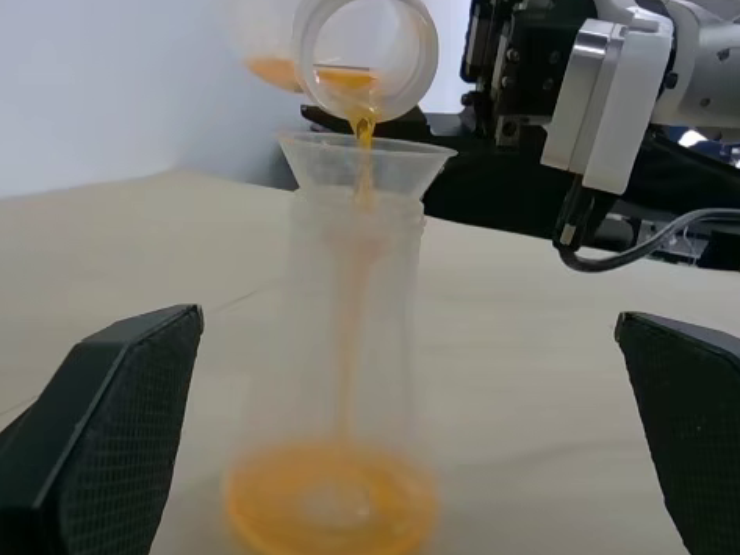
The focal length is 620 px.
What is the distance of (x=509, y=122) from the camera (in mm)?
231

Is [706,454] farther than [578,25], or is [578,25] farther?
[578,25]

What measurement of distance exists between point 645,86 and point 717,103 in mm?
73

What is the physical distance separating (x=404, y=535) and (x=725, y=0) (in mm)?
257

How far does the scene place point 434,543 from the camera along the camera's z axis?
0.822 ft

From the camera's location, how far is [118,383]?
0.225 feet

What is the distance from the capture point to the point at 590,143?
20.2 cm

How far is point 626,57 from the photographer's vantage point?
0.633ft

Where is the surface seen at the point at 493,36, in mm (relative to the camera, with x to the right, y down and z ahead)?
(46, -90, 231)

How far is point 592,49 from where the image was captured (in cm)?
19.6

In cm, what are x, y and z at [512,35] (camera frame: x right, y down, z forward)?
(4.9, -8.3, 21.2)

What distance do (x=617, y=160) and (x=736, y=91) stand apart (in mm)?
86

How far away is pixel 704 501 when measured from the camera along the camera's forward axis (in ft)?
0.24

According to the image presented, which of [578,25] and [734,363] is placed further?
[578,25]

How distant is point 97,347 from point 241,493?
19.9cm

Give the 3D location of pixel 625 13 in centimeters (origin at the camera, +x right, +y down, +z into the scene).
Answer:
(8.8, -9.1, 21.2)

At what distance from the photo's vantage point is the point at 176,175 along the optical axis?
0.87 m

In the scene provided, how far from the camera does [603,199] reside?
0.22m

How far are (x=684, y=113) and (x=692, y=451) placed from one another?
0.21 metres

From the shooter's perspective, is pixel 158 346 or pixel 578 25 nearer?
pixel 158 346

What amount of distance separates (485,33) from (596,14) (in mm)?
40
